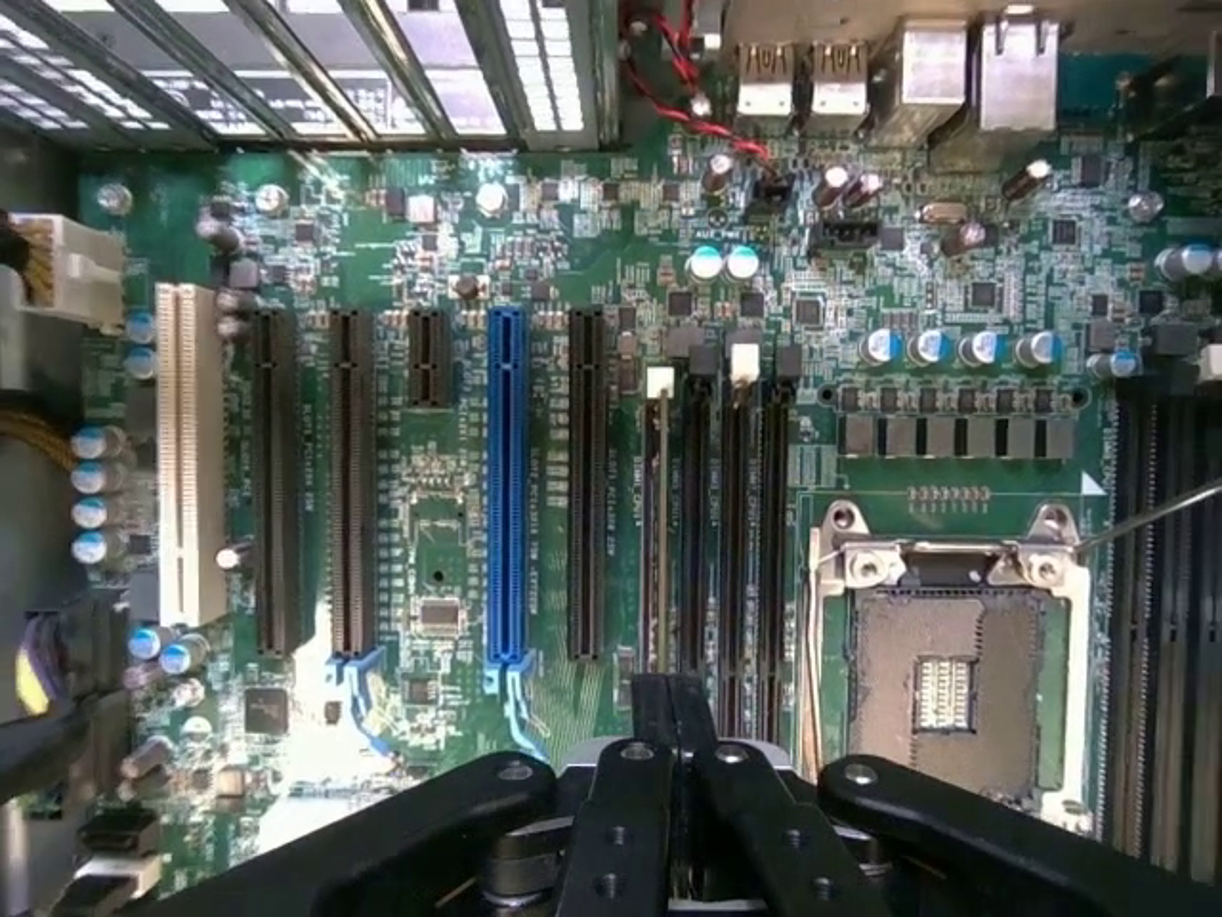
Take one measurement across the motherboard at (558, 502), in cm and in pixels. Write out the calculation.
Real span: about 27.0 cm
Edges: (83, 525), (1113, 476)
Span in the image = sqrt((1113 - 83)^2 + (525 - 476)^2) = 1031 px
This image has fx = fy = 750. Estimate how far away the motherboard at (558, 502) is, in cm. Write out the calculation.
Distance from the camera = focal length * real span / span in the image = 750 * 27.0 / 1031 = 19.6 cm
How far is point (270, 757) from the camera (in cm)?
20.3
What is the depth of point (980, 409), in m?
0.196
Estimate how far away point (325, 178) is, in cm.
19.7
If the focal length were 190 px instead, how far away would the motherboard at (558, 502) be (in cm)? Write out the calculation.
Distance from the camera = focal length * real span / span in the image = 190 * 27.0 / 1031 = 5.0 cm
